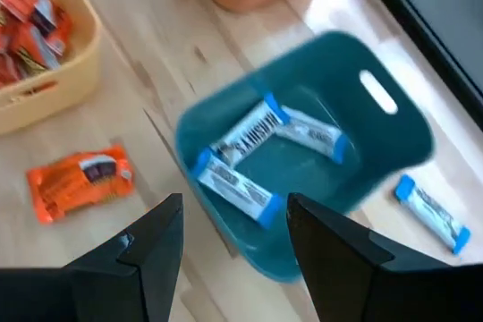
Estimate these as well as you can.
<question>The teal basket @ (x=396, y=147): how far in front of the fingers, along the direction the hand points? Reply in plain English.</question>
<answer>6.4 in or so.</answer>
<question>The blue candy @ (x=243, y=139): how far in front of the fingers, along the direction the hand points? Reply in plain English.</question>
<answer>6.9 in or so.</answer>
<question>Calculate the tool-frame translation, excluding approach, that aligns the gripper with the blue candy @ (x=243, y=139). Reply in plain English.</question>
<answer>Aligning the claw with the blue candy @ (x=243, y=139) in the tool frame takes 0.6 in to the right and 1.0 in down.</answer>
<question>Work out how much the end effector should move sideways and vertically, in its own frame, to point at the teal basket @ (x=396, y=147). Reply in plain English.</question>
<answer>Move the gripper 6.2 in to the right and 1.1 in down.</answer>
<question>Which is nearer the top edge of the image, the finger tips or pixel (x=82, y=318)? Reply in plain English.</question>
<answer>The finger tips are closer to the top edge than pixel (x=82, y=318).</answer>
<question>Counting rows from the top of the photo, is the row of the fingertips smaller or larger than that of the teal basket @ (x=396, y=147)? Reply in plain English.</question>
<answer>The row number is larger for the fingertips.</answer>
